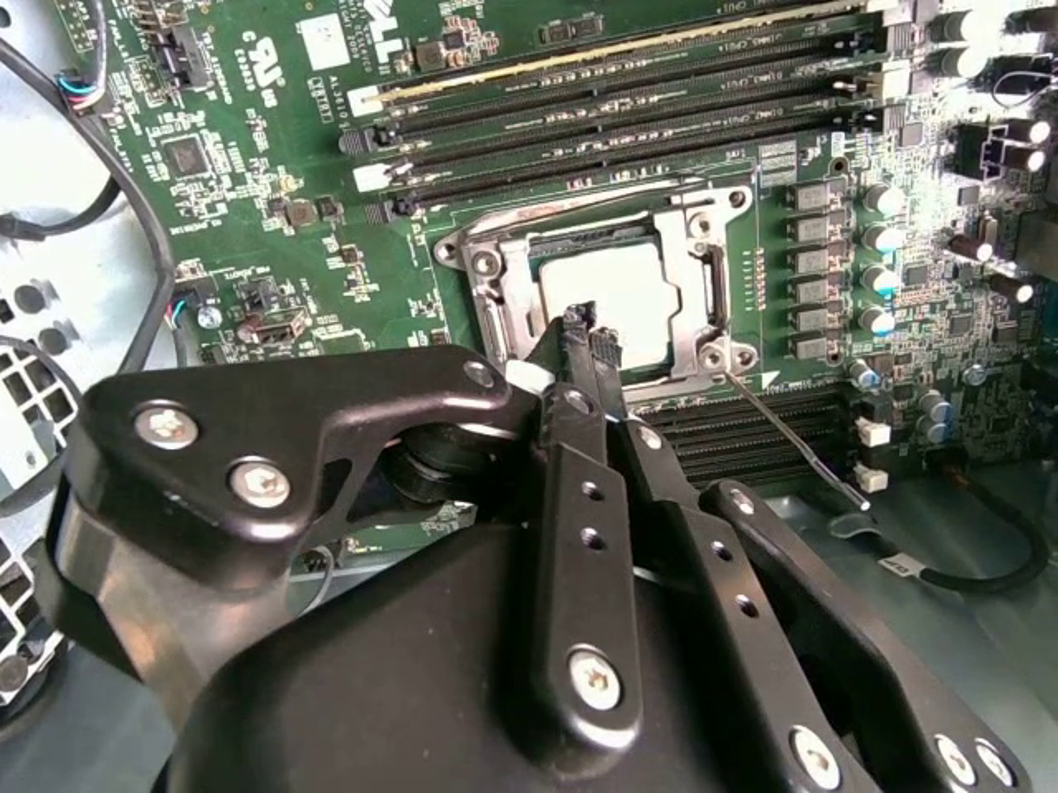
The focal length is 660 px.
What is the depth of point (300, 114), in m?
0.197
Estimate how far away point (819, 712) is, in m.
0.071
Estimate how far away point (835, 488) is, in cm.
23.4
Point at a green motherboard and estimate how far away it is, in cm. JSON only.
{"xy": [784, 189], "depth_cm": 20.5}
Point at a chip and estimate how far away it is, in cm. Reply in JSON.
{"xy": [185, 156], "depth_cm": 20.2}
